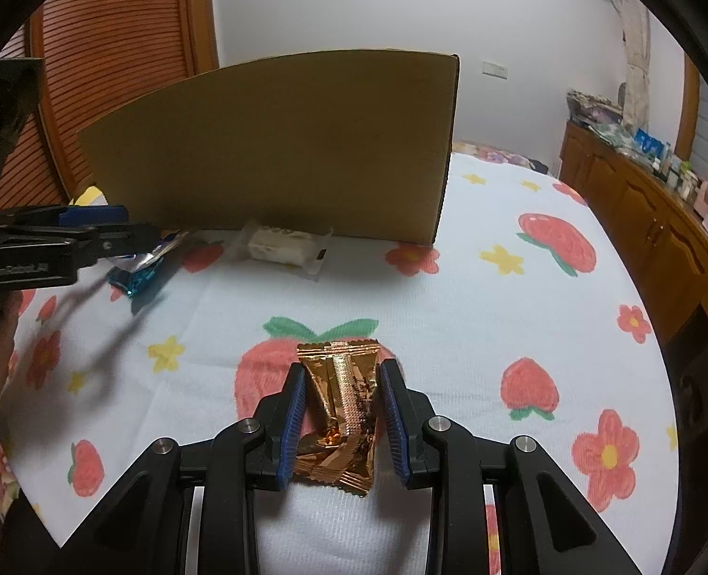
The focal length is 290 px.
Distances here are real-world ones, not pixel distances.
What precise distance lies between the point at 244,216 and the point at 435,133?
0.459 feet

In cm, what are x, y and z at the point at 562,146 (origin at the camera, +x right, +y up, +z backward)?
(150.2, 102.1, -149.9)

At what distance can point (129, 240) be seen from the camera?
12.1cm

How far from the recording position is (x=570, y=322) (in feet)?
0.464

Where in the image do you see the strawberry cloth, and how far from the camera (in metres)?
(491,315), 0.149 metres

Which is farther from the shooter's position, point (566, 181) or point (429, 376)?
point (566, 181)

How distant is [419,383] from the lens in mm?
124

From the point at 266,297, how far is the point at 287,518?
0.117 metres

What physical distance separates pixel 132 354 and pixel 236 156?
13.7cm

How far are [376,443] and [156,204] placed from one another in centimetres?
23.9

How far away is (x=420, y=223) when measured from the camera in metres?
0.177

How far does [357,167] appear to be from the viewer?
6.06 inches

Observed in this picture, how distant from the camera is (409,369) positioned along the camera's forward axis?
129 millimetres

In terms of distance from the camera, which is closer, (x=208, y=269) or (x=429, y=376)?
(x=429, y=376)

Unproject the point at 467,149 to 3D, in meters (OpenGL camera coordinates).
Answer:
(0.504, 0.610, -1.109)

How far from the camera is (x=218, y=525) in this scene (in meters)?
0.039

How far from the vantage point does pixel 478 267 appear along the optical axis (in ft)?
0.574

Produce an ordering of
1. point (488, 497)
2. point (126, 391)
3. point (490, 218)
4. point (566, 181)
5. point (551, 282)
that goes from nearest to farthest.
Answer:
point (488, 497), point (126, 391), point (551, 282), point (490, 218), point (566, 181)
